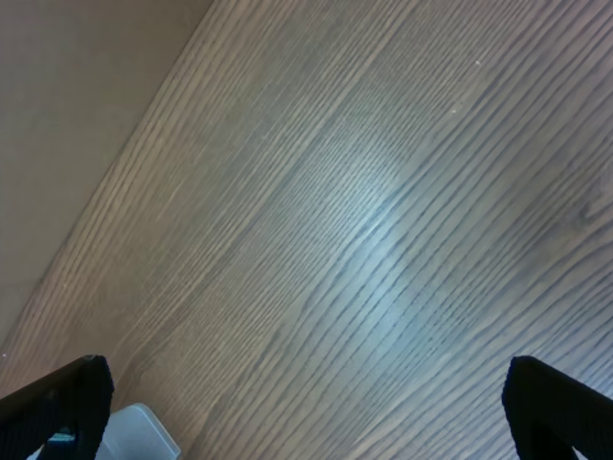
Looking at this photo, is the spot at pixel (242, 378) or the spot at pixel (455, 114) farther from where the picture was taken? The spot at pixel (242, 378)
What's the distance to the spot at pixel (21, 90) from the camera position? 0.318 metres
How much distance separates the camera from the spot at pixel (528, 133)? 0.320 metres
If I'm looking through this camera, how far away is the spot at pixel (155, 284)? 0.436 metres
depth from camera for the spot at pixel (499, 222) 0.329 metres
